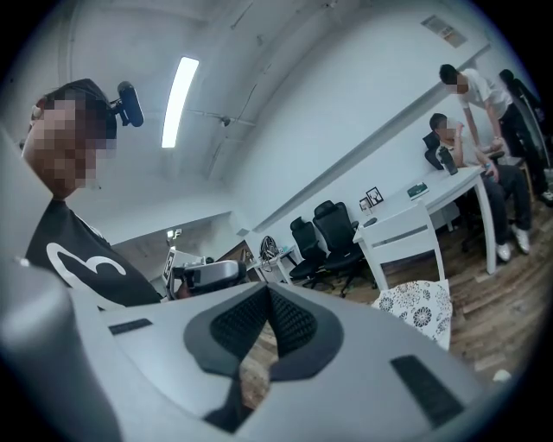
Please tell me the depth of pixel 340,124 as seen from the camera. 145 cm
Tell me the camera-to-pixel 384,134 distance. 117 cm
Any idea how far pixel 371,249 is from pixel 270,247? 197 cm
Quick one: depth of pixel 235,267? 16 cm
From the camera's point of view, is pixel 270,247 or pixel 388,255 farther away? pixel 270,247
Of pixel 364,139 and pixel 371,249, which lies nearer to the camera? pixel 371,249
